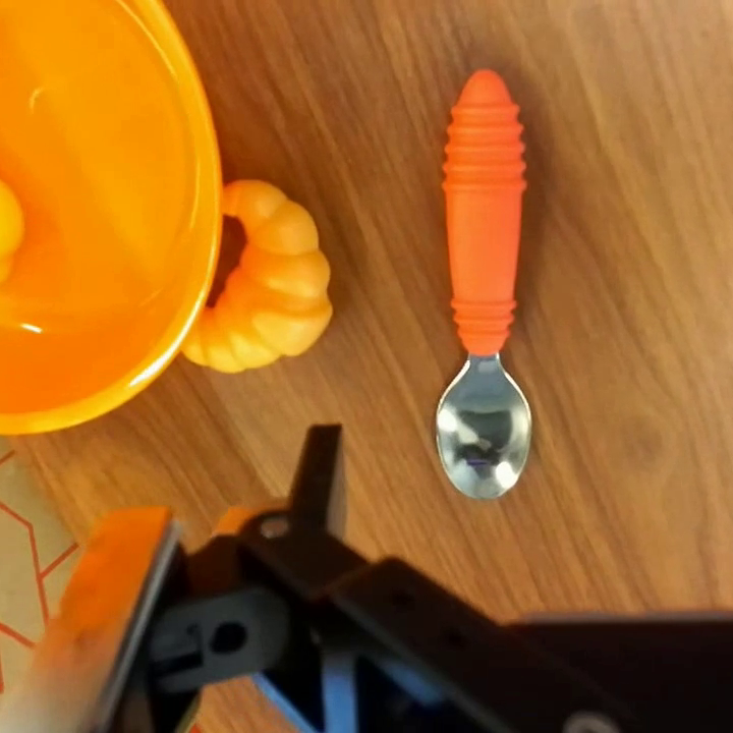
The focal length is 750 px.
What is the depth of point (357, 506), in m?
0.28
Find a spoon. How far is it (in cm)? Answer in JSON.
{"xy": [484, 285], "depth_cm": 22.6}
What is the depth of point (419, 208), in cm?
24.1
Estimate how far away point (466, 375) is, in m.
0.26
